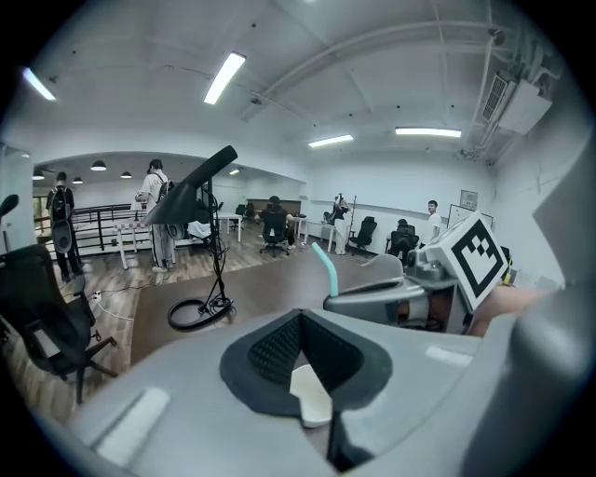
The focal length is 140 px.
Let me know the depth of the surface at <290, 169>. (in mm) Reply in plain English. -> The range from the camera to the surface at <290, 169> is 4195 millimeters.
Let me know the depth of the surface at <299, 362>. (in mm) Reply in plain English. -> The range from the camera to the surface at <299, 362> is 270 millimeters.
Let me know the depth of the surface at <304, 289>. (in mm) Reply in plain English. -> The range from the camera to the surface at <304, 289> is 603 millimeters.
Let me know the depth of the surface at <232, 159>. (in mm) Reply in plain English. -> The range from the camera to the surface at <232, 159> is 335 millimeters.
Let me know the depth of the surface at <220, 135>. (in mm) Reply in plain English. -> The range from the camera to the surface at <220, 135> is 2623 millimeters.
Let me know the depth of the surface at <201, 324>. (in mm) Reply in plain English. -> The range from the camera to the surface at <201, 324> is 321 millimeters.
